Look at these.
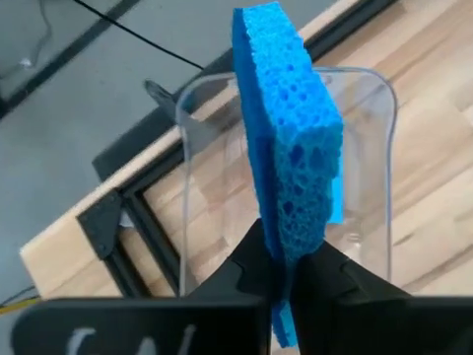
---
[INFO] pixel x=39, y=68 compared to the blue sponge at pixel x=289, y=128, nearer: The blue sponge at pixel x=289, y=128.
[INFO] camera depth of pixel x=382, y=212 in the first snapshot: 314mm.
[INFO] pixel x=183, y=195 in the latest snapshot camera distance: 369mm.
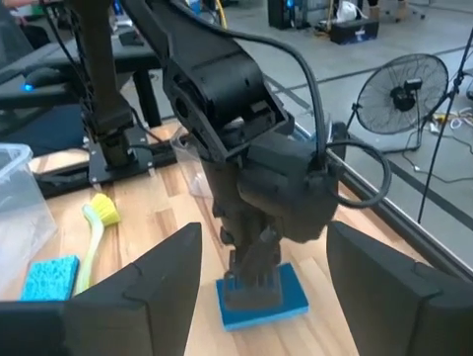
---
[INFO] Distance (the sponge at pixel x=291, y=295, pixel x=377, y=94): 1861mm.
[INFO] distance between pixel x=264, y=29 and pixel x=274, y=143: 5142mm.
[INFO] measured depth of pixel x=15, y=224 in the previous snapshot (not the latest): 1459mm.
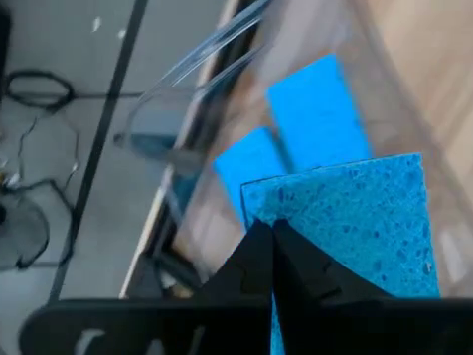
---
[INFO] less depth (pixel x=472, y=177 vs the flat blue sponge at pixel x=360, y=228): The flat blue sponge at pixel x=360, y=228.
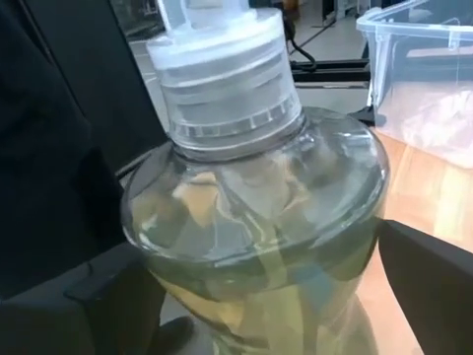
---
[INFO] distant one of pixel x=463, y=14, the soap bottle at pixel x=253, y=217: Pixel x=463, y=14.
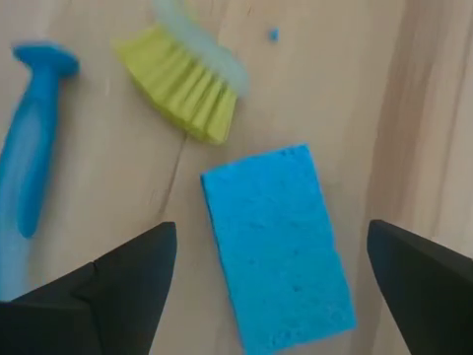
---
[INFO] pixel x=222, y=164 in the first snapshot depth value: 360mm.
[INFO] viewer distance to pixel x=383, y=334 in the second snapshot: 73mm.
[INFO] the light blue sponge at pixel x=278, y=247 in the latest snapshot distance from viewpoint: 168mm.
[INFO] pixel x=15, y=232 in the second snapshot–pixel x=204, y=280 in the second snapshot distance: 282mm.
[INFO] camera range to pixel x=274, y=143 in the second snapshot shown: 244mm.
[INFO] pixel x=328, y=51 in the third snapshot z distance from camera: 261mm.
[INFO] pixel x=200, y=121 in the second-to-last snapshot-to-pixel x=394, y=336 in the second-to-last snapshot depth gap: 135mm.
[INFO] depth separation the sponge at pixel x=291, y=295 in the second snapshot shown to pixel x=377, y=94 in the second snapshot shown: 1555mm.
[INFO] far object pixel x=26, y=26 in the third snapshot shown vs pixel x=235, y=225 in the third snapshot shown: Pixel x=26, y=26 in the third snapshot shown.
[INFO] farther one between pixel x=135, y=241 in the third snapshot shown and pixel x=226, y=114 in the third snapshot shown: Pixel x=135, y=241 in the third snapshot shown.
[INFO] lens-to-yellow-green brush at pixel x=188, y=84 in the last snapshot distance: 156mm.
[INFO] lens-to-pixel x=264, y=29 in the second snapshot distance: 4866mm.
